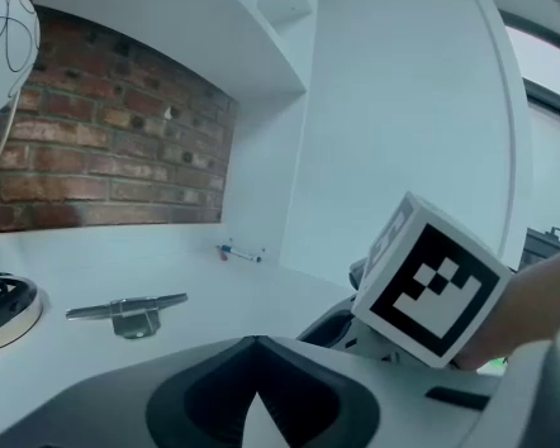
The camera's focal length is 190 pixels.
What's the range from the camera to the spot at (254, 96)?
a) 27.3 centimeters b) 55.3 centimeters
b
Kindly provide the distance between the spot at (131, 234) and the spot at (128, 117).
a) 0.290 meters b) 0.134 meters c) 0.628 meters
a
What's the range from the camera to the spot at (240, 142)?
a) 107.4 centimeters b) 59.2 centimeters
b
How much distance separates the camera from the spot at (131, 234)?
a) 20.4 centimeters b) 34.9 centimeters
b
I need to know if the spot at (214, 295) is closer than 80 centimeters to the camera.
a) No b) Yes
b
